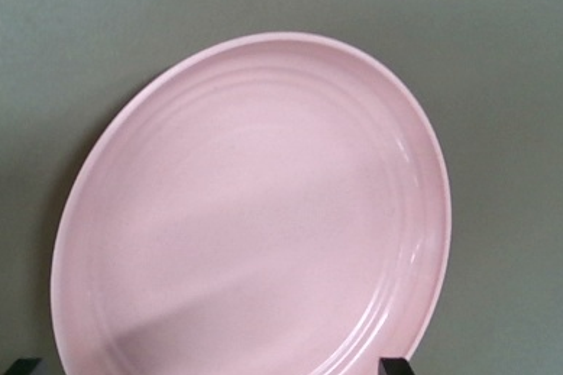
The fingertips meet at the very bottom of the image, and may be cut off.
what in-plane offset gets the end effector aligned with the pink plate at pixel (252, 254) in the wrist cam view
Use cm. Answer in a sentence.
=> Before approaching the pink plate, the arm must first move 1.2 cm right and 0.9 cm up.
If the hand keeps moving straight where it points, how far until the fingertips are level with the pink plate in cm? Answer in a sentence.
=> For the fingertips to be even with the pink plate, the arm must advance 9.8 cm.
